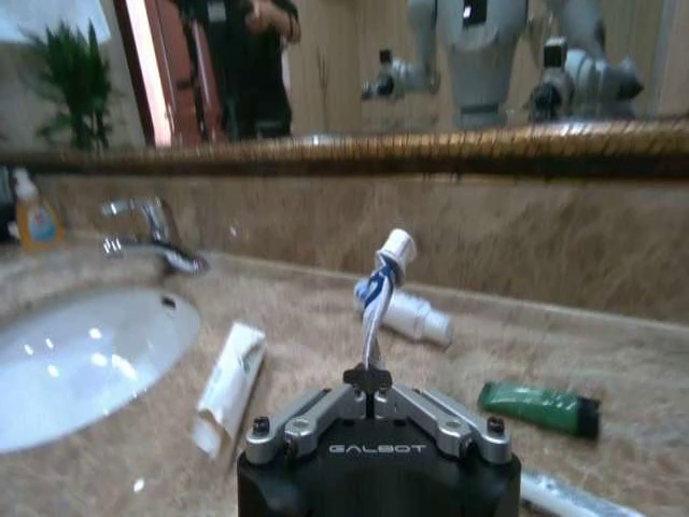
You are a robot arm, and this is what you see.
Relative to the camera, the spot at pixel (650, 219) sits at a depth of 36.9cm.
The straight-line distance between the spot at pixel (85, 136) and the spot at pixel (252, 168) is 92.1cm.
Between the spot at pixel (498, 159) and the spot at pixel (44, 115), the greater distance from the camera belongs to the spot at pixel (44, 115).
The estimated distance from the spot at pixel (498, 159) to the spot at pixel (593, 456) is 25.6cm.
Between the spot at pixel (252, 168) and the spot at pixel (85, 136), the greater distance from the camera belongs to the spot at pixel (85, 136).
Looking at the spot at pixel (593, 456) and the spot at pixel (353, 198), the one further back is the spot at pixel (353, 198).
Measured point to point, the spot at pixel (44, 115) and the spot at pixel (353, 198) are 132.4cm apart.
